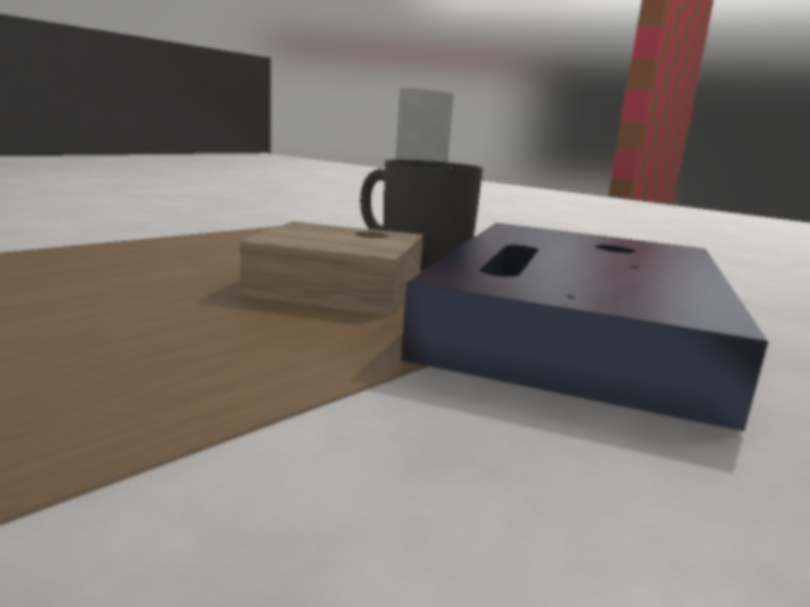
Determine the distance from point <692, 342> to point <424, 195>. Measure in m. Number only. 0.229
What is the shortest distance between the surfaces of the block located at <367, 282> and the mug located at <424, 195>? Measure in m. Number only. 0.024
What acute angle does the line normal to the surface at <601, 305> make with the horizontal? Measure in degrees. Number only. 89
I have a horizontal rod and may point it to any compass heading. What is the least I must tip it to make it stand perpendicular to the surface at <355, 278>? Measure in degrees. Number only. 0
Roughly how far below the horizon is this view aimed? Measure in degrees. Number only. 17
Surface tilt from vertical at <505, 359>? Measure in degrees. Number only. 0
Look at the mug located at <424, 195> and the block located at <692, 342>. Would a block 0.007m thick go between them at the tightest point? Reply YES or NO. YES
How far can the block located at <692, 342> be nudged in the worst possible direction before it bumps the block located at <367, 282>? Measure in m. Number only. 0.027
